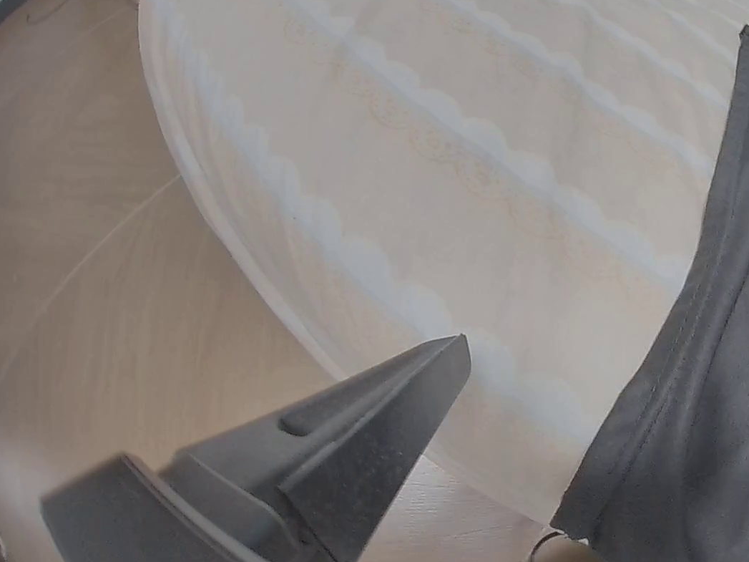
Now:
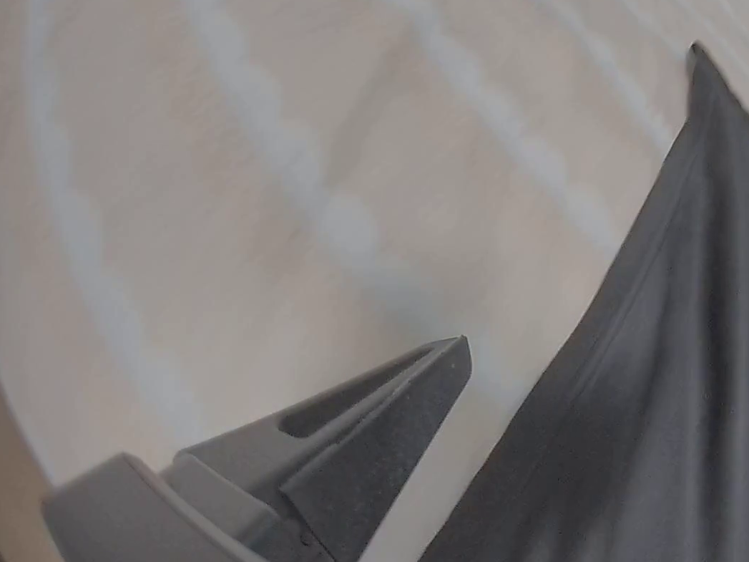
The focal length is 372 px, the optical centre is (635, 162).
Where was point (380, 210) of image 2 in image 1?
[611, 87]
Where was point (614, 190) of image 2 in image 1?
[716, 82]
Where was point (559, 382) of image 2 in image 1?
[727, 160]
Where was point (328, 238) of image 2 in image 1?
[593, 98]
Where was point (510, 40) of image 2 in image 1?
[630, 18]
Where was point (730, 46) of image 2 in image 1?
out of view
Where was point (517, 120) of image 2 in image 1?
[653, 52]
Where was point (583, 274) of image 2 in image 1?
[717, 116]
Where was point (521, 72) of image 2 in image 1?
[644, 32]
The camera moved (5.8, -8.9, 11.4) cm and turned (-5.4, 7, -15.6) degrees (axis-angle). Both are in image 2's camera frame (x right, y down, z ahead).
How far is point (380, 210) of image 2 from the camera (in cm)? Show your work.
In image 1: (611, 87)
Lens distortion: too large to triangulate
Depth by eye: about 10.8 cm
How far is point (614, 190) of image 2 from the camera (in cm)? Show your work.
In image 1: (716, 82)
Lens distortion: small
Corrected for the turn = (716, 82) rotated by (5.4, -7, 15.6) degrees = (694, 66)
Shift in y = 66 - 190 = -124 px
Pixels from centre = 66 - 162 = -96 px
Depth = (focal length * move down - pixels from centre * move ahead) / shift = (372 * (-8.9) - (-96) * 11.4) / (-124) = (-3310.8 - (-1094.4)) / (-124) = -2216.4 / (-124) = 17.9 cm
